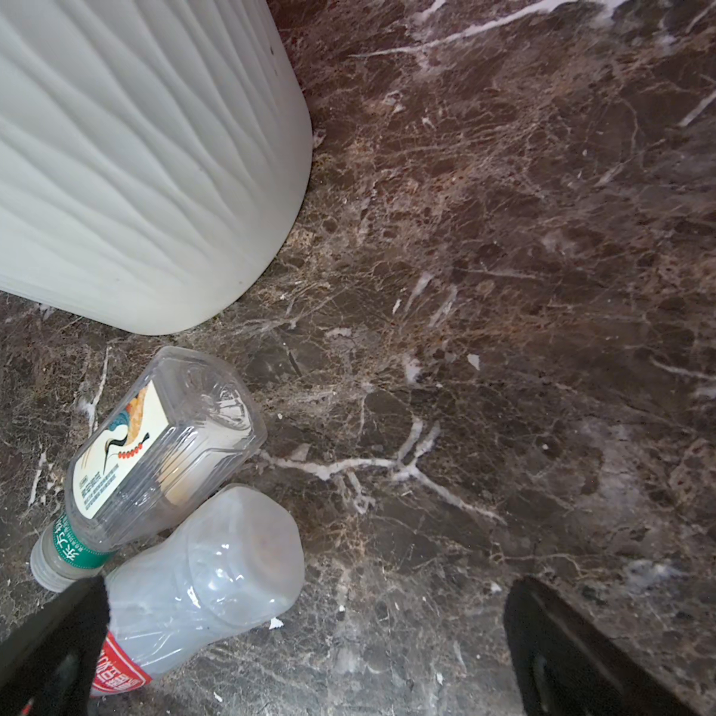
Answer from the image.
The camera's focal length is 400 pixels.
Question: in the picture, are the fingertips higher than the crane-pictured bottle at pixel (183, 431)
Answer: no

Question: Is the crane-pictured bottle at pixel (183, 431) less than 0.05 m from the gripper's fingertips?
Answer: no

